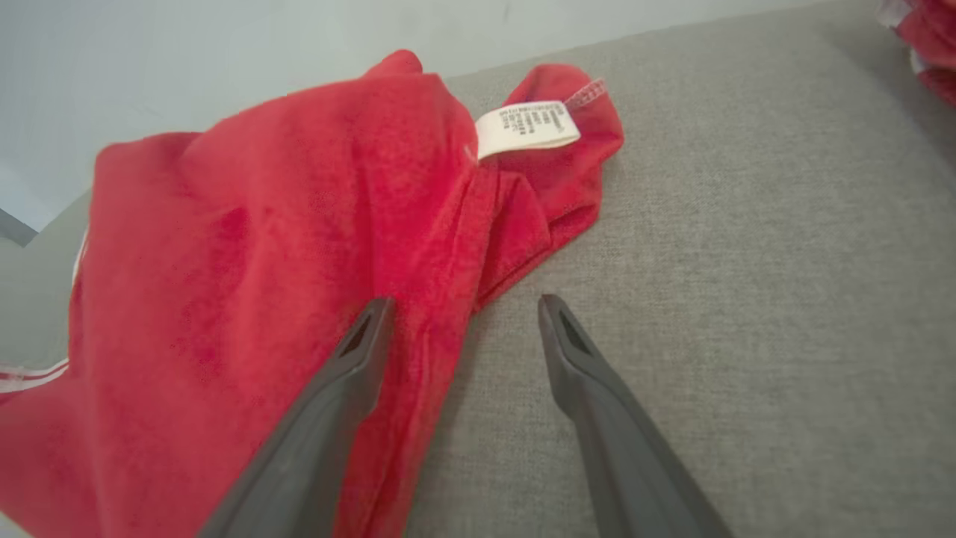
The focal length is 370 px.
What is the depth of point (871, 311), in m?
0.098
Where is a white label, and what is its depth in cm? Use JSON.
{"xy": [528, 127], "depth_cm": 11.9}
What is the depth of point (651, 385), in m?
0.106
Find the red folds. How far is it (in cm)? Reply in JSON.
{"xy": [262, 246], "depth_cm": 10.5}
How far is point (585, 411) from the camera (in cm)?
7.7
